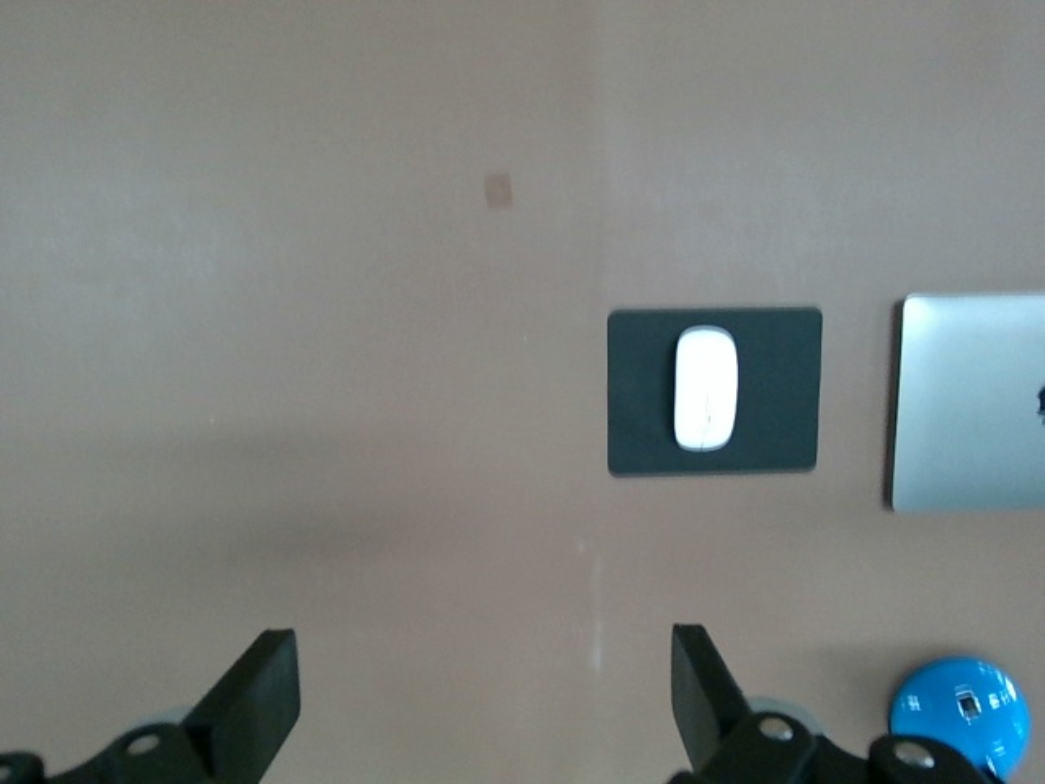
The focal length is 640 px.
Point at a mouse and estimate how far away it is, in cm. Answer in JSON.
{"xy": [706, 389], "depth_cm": 60.4}
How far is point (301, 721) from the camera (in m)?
0.653
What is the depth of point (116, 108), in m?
0.553
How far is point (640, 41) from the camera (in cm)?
55.4
